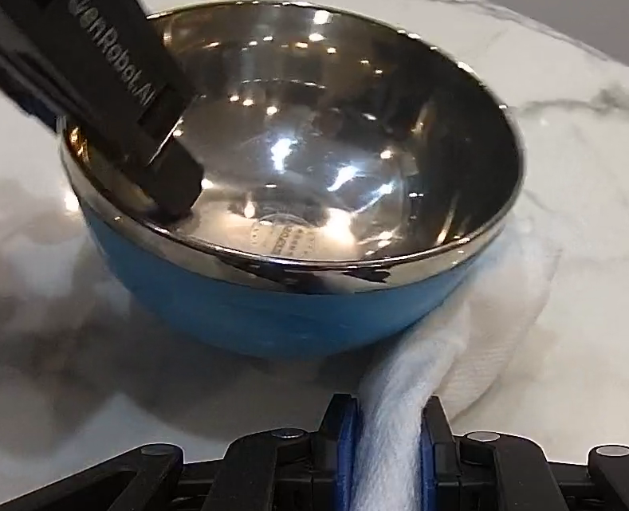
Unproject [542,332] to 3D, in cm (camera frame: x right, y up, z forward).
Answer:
(8.4, -2.9, 20.9)

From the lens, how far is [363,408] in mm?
127

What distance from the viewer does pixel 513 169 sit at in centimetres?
14.3

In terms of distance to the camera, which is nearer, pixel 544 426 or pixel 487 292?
pixel 487 292

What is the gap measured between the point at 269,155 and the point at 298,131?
1.3cm

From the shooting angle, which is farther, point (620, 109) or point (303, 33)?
point (620, 109)

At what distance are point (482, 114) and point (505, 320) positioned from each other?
0.06m

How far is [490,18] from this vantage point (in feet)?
1.38

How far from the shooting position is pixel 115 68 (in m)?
0.10

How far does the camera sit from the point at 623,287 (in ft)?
0.77

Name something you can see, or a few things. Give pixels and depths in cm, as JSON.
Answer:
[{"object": "white cloth", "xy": [391, 480], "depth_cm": 10.7}]

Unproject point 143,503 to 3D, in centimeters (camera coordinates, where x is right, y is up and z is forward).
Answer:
(-2.4, -3.3, 7.3)

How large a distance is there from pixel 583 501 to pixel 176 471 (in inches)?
2.52

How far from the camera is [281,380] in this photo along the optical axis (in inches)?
7.05

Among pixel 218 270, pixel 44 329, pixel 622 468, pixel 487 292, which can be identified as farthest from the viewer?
pixel 44 329

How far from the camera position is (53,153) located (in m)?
0.23

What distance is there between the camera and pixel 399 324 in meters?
0.14

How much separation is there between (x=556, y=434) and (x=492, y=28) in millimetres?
328
